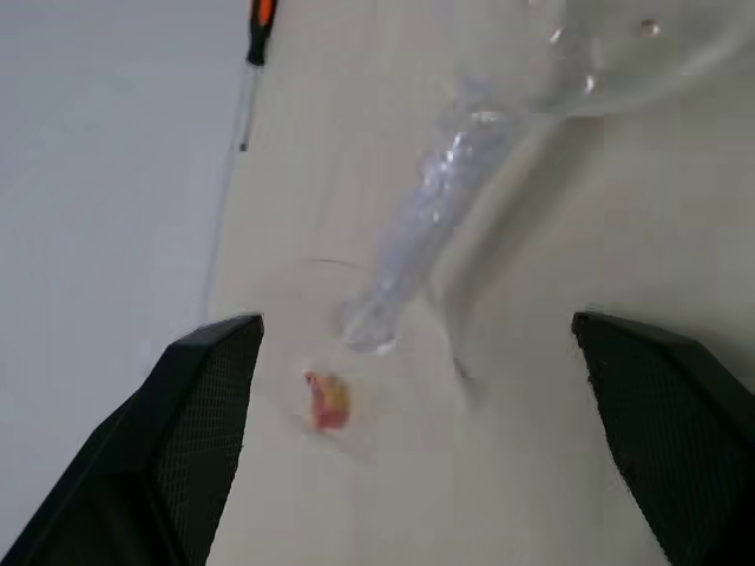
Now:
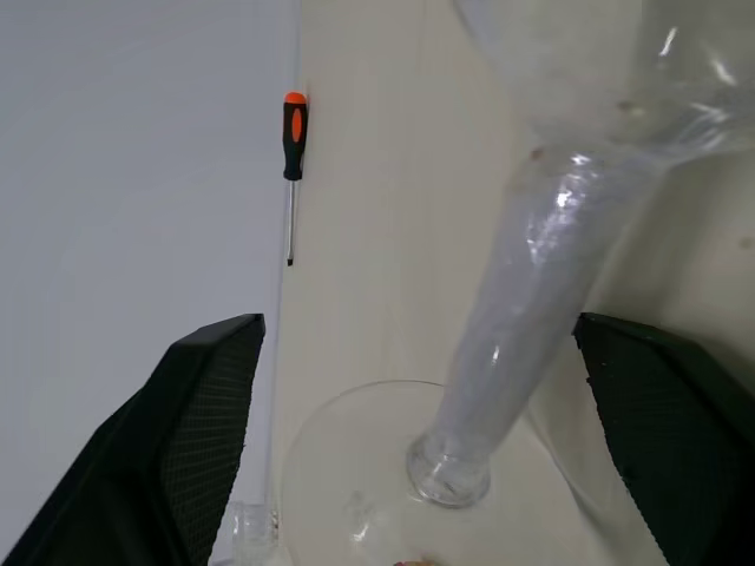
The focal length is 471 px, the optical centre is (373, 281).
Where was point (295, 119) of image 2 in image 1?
[261, 8]
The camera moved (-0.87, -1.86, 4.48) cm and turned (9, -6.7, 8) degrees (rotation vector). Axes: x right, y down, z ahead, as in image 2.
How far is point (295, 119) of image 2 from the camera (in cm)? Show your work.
In image 1: (261, 8)
Lens distortion: small
Without the rotation = (261, 8) rotated by (-9, 6.7, -8) degrees = (295, 117)
Parallax in y = 117 - 119 = -2 px, too small to triangulate
Depth by eye ≈ 45.2 cm
